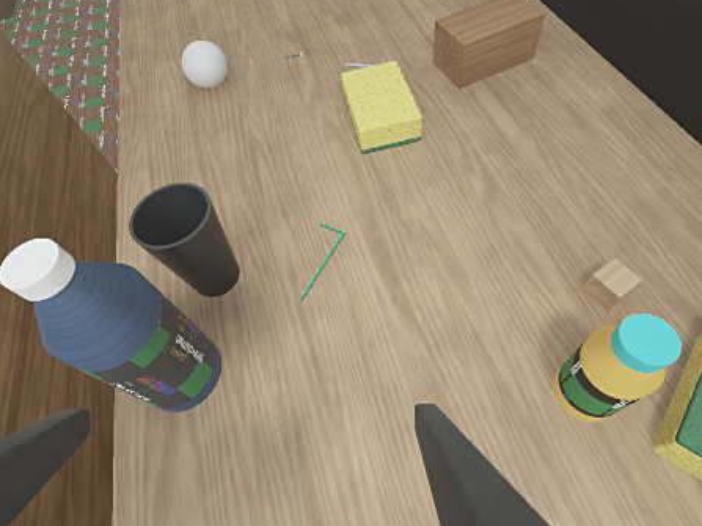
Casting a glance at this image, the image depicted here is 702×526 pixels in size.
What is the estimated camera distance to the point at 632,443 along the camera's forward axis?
0.995ft

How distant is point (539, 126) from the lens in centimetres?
47.1

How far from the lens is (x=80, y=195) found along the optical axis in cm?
105.4

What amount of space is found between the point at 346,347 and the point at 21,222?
2.539 feet

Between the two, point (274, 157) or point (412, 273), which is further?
point (274, 157)

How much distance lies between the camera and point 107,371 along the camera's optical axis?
0.26m

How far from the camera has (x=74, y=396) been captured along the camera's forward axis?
31.87 inches

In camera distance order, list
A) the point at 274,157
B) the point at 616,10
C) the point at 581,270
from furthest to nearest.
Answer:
the point at 616,10 > the point at 274,157 > the point at 581,270

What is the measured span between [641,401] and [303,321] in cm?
26.6

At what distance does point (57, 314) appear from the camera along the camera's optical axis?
23.1cm

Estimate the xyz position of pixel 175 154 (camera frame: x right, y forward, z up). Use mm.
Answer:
(-211, 515, 130)

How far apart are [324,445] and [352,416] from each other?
2.9 centimetres

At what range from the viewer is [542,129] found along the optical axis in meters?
0.47

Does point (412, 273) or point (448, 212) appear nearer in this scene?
point (412, 273)

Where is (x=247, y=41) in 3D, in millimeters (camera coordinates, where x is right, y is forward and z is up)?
(-152, 627, 325)

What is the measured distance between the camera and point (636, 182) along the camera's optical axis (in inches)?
16.44

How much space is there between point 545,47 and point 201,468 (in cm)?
59.8
